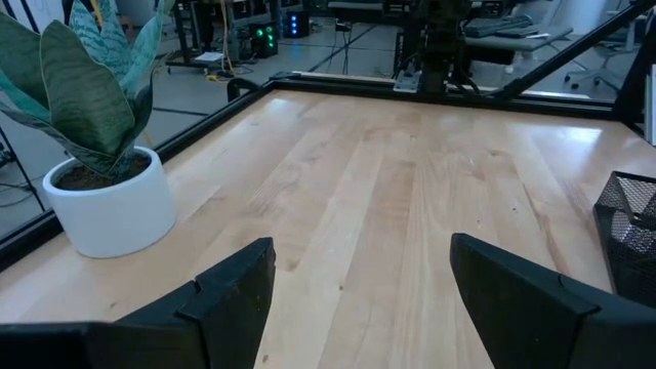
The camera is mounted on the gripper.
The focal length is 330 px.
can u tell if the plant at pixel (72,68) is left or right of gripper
left
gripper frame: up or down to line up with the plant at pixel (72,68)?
up
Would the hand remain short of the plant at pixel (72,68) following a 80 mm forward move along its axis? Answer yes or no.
yes
